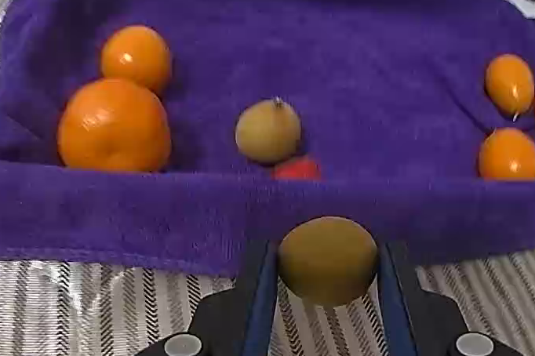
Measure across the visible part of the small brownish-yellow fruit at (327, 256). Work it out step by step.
True size ≈ 2.3 cm
Edges: (327, 216), (327, 305)
Size in the image = 305 - 216 = 89 px
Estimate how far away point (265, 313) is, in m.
0.095
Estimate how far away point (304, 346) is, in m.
0.151
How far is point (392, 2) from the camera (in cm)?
33.9
